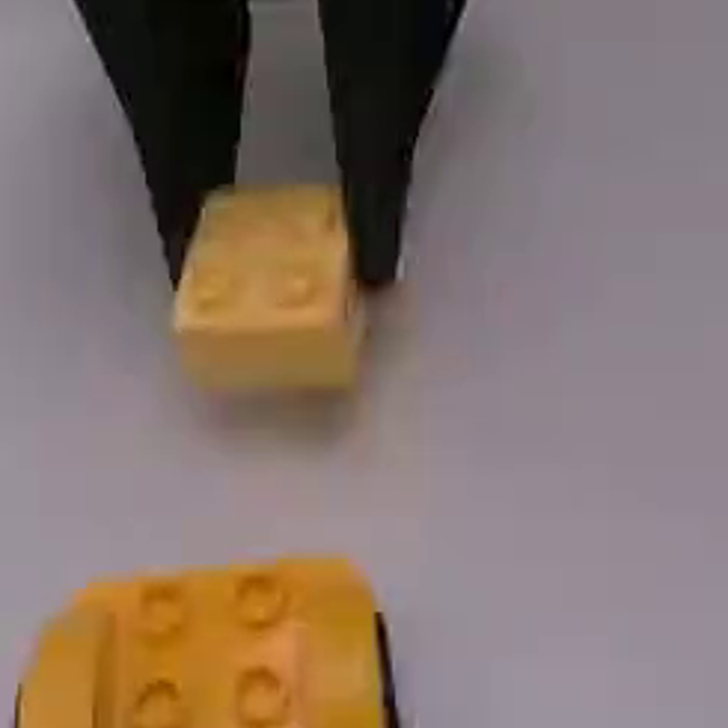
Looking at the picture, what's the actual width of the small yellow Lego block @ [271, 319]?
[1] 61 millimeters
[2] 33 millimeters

2

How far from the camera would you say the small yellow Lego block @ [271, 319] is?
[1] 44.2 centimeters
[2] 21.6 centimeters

2

